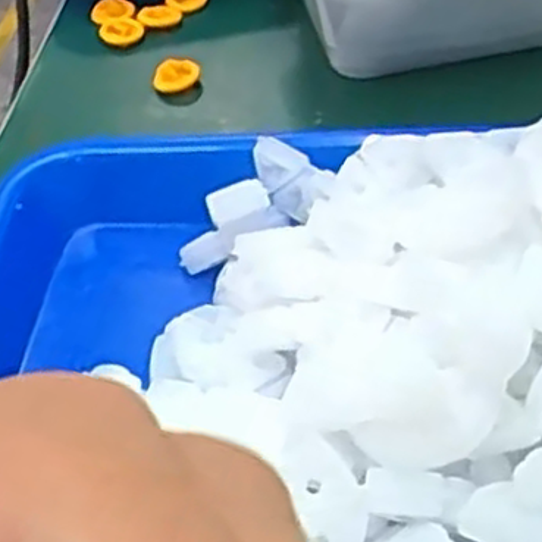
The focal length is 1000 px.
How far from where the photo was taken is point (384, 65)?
0.40 meters

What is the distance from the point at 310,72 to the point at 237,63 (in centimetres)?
3.4

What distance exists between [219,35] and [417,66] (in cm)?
9.4

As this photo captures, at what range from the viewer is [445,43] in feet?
1.30

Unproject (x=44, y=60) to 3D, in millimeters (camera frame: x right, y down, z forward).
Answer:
(-103, -95, 443)

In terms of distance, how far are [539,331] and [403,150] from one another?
0.236 ft

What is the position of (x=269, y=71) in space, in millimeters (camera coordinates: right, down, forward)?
(-1, -86, 427)

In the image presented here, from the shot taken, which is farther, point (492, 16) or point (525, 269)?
point (492, 16)

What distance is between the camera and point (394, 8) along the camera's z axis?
37.7 centimetres

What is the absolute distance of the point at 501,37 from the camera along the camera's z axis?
1.307ft

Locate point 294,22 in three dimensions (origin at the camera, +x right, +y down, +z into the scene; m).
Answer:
(0.011, -0.111, 0.440)

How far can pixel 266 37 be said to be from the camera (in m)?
0.44

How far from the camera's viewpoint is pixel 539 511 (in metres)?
0.21

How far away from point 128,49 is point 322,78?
88mm

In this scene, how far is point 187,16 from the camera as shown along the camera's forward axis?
1.470 feet

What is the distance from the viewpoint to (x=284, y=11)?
0.45 metres

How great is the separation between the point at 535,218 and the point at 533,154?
0.02 meters

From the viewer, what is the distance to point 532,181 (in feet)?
0.84
